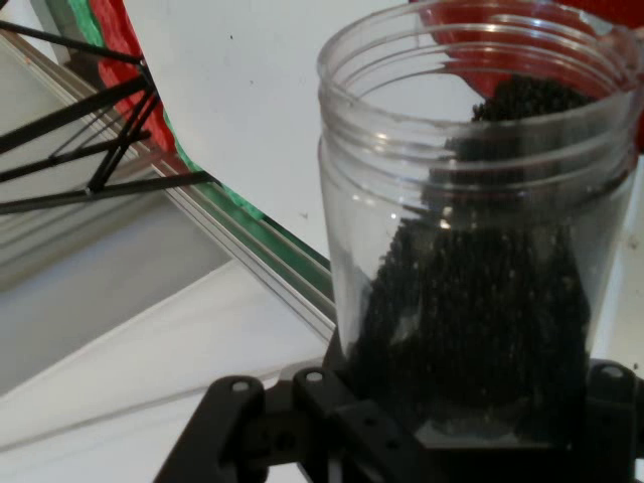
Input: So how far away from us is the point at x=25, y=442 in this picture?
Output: approximately 71.4 centimeters
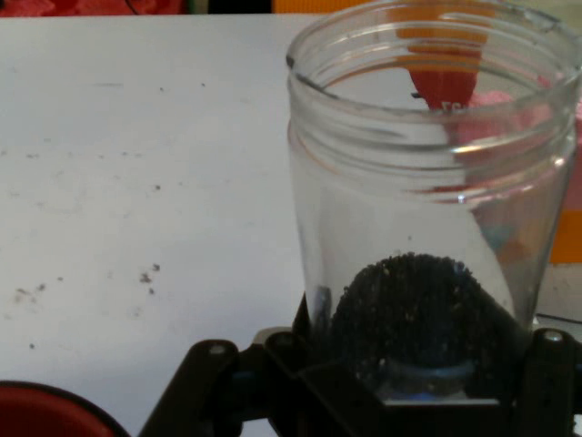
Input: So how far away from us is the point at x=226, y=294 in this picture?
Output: approximately 33.8 centimeters
